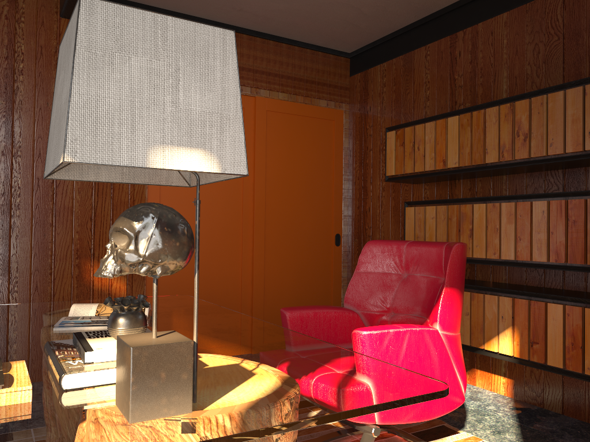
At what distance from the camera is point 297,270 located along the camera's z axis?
427 cm

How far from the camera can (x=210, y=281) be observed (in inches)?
154

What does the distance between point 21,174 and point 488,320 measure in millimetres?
2952

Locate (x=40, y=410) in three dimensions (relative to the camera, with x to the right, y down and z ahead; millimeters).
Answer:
(-496, 369, 994)

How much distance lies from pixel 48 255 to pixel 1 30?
4.67 ft

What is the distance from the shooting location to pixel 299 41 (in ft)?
14.0

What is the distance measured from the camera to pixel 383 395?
111 centimetres

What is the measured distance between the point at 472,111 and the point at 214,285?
2.22 meters

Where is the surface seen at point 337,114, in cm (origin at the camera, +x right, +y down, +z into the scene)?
(38, -94, 449)

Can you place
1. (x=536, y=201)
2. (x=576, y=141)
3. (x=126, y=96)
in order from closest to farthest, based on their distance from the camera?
(x=126, y=96)
(x=576, y=141)
(x=536, y=201)

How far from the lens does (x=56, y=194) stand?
331 cm

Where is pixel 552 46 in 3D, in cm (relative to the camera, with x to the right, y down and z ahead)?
(147, -99, 291)

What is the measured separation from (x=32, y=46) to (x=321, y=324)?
8.46ft

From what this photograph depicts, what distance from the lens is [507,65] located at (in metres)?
3.16

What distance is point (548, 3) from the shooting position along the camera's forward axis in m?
2.94

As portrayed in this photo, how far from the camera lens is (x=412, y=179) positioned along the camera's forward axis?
3.50 metres

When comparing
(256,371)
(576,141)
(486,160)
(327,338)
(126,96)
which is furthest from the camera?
(486,160)

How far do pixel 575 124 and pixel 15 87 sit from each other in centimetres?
321

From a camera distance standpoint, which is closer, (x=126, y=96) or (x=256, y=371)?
(x=126, y=96)

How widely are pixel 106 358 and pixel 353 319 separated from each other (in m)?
1.32

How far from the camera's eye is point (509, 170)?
293 centimetres

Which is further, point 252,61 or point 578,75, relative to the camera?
point 252,61
